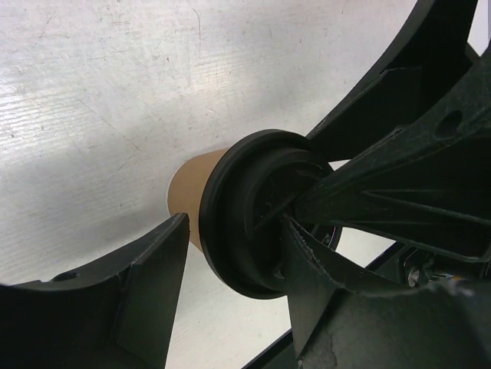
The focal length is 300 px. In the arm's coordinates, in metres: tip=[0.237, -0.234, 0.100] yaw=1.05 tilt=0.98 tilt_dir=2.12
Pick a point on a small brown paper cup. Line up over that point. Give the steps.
Small brown paper cup: at (189, 180)
Spot straight below the gripper: (233, 222)
Offset right in the picture ≈ -0.002 m
Offset up in the picture ≈ 0.019 m
Picture right, in the arm's axes = (cos(yaw), sin(yaw)) = (cos(1.05), sin(1.05)) = (0.498, 0.867)
Picture up, in the arm's axes = (-sin(yaw), cos(yaw)) = (-0.867, 0.498)
Move = offset right * picture right + offset up * picture up = -0.002 * (0.498, 0.867) + 0.019 * (-0.867, 0.498) = (-0.017, 0.008) m
Target = tip + move = (0.237, -0.234) + (-0.017, 0.008) = (0.220, -0.226) m
Distance to move = sqrt((-0.017)^2 + 0.008^2) = 0.019 m
Lined up already (within 0.02 m)? 0.019 < 0.02, so yes
